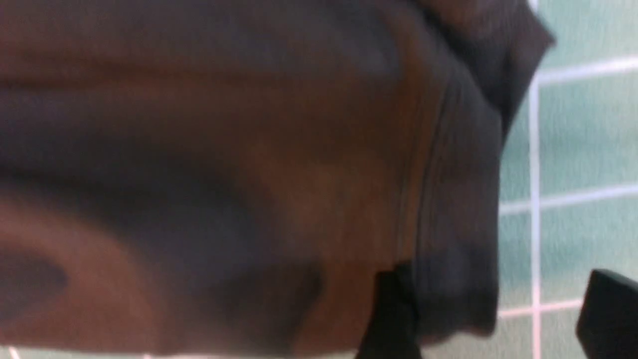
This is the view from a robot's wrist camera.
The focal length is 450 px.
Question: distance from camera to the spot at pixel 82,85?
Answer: I'd estimate 5.4 inches.

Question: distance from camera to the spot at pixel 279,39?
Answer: I'd estimate 5.2 inches.

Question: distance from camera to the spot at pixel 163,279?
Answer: I'd estimate 6.1 inches.

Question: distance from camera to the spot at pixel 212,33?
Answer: I'd estimate 5.2 inches.

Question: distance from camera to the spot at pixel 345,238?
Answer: I'd estimate 6.1 inches.

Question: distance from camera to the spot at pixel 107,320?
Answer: I'd estimate 6.3 inches.

